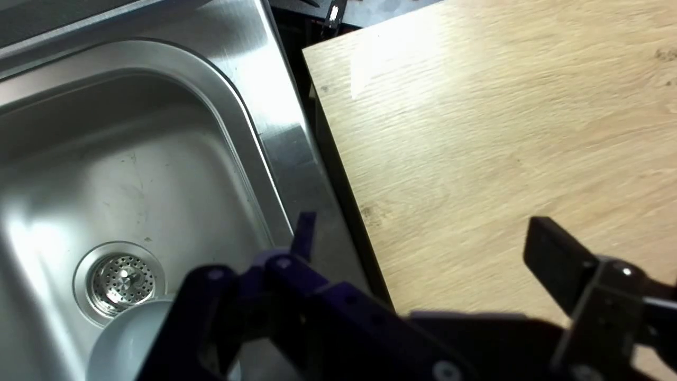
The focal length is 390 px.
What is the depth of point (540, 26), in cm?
37.5
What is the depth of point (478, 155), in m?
0.372
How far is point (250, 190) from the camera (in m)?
0.368
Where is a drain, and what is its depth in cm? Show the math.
Location: (118, 279)
Opposite edges: (75, 298), (154, 258)
Apparent size = √((154 − 75)² + (298 − 258)²) = 89 px
Physical size ≈ 11.3 cm
Distance from the camera = focal length × physical size ÷ apparent size = 390 × 11.3 ÷ 89 = 49.5 cm
